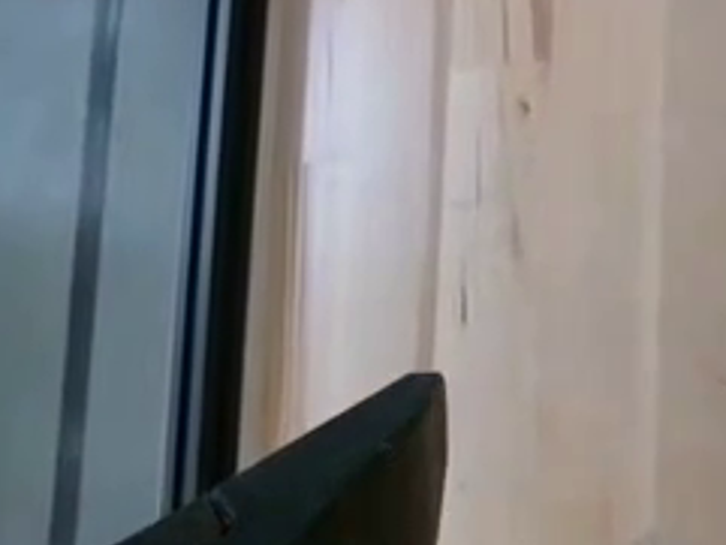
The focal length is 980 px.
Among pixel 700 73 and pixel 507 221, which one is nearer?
pixel 700 73

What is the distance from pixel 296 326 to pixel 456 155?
0.316 feet

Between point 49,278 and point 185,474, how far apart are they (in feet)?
5.529

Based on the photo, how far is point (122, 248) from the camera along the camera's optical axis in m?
1.896

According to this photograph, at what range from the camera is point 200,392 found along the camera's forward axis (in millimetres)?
412

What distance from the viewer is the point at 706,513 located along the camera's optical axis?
0.283m

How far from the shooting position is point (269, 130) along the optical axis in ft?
1.391

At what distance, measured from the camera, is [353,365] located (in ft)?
1.250

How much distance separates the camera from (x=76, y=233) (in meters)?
1.985

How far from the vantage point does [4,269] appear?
211.4cm

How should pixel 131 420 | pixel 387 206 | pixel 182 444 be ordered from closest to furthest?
pixel 387 206
pixel 182 444
pixel 131 420

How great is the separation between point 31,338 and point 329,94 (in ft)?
5.704

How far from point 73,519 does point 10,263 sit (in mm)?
530

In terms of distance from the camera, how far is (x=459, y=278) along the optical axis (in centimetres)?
35.3

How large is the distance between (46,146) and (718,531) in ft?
6.425

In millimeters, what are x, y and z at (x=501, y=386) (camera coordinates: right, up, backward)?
(48, -40, -337)

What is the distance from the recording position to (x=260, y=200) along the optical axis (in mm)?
422

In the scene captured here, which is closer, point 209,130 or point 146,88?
point 209,130

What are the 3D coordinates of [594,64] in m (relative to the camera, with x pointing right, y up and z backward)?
(0.079, 0.071, -0.326)

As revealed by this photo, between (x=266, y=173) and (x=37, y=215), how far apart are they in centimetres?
174.1

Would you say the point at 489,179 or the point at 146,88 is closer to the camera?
the point at 489,179

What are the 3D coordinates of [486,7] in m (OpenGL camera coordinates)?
(0.046, 0.098, -0.359)

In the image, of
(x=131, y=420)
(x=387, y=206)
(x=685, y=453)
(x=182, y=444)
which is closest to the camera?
(x=685, y=453)
